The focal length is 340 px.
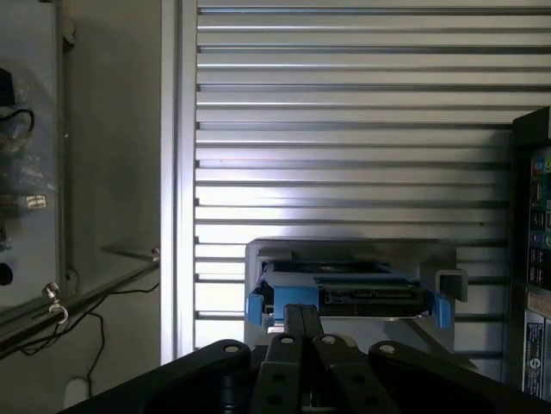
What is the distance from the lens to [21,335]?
1.248 feet

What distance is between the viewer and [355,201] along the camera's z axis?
1.150 ft

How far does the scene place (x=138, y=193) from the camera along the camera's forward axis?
118.2 cm

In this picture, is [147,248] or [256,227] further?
[147,248]

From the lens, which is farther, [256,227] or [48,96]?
[48,96]

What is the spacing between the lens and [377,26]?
34.7 centimetres

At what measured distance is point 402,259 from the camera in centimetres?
34.9

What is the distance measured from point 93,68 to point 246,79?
3.609ft

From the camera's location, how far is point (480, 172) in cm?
34.7

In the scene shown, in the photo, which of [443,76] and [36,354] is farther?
[36,354]

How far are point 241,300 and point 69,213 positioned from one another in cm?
109.0

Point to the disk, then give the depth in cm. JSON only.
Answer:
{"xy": [349, 290], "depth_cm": 20.2}

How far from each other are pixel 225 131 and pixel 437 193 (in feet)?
0.755

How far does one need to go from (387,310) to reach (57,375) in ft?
4.725

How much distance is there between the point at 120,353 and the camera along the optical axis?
3.957 feet

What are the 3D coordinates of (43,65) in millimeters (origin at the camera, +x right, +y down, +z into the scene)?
(-735, -462, 1063)

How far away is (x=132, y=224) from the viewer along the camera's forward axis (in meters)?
1.186

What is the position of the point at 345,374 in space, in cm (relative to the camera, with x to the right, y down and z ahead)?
(1.8, 4.1, 8.5)
